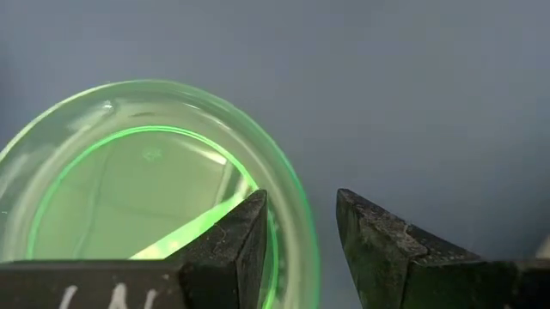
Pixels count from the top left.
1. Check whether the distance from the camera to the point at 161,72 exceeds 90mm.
Yes.
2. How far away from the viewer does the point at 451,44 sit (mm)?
Approximately 126mm.
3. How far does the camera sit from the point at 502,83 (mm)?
It's roughly 122mm from the lens.
